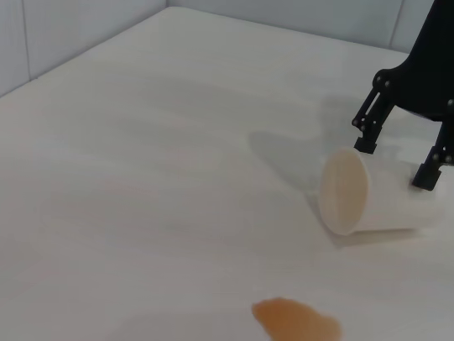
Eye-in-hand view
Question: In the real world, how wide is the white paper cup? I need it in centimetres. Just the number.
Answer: 5.6

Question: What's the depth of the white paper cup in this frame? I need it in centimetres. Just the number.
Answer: 39.7

